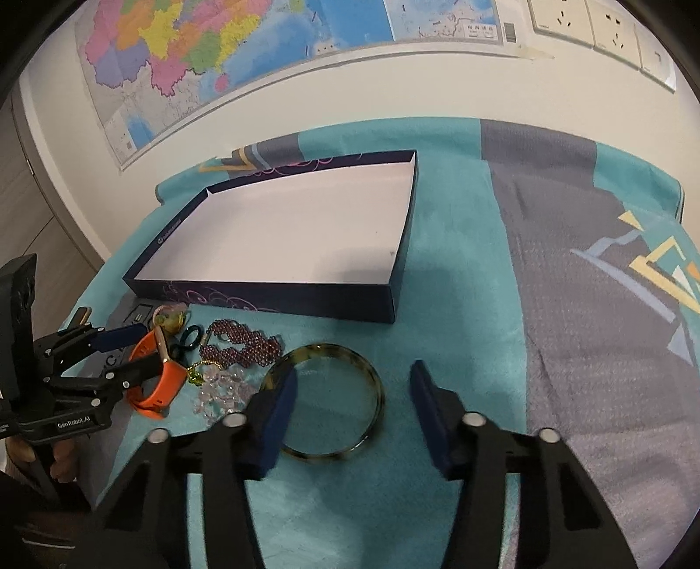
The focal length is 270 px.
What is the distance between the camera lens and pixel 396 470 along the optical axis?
0.099 metres

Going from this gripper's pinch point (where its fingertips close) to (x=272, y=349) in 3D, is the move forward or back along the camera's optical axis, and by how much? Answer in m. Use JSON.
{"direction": "forward", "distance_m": 0.024}

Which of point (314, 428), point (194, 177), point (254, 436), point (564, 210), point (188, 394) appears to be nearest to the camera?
point (254, 436)

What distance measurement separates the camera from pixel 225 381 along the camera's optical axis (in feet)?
0.480

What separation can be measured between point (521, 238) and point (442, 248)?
63 millimetres

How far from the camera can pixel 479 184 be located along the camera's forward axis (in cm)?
21.5

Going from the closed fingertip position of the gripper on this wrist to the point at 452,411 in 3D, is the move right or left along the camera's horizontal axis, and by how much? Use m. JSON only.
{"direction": "right", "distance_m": 0.032}

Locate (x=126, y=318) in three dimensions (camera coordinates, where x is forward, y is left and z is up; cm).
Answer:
(22.3, 25.4, -1.7)

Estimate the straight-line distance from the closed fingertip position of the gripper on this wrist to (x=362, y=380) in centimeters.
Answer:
0.5

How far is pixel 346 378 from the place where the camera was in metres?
0.134

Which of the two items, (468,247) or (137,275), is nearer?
(468,247)

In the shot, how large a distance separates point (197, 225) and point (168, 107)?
1.067ft

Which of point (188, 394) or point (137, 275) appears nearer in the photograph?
point (188, 394)

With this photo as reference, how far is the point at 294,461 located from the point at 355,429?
34 mm

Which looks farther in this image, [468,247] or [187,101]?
[187,101]

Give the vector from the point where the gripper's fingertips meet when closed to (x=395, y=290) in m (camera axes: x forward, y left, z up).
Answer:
(0.011, -0.022, 0.043)

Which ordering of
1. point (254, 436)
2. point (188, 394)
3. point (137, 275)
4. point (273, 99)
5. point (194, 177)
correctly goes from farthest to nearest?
point (194, 177), point (273, 99), point (137, 275), point (188, 394), point (254, 436)

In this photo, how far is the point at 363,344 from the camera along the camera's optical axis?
0.474ft

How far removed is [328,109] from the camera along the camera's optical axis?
30.5 cm

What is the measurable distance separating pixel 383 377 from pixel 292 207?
0.206 metres

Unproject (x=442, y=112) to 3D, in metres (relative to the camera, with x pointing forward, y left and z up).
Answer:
(0.265, -0.115, 0.243)

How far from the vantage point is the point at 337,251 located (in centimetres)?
20.0

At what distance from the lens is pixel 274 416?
8.2cm

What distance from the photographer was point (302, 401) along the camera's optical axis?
131 millimetres

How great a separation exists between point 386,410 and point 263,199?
279mm

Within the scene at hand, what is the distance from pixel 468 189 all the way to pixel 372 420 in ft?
0.699

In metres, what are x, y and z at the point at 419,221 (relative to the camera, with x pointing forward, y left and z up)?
(0.202, -0.054, 0.065)
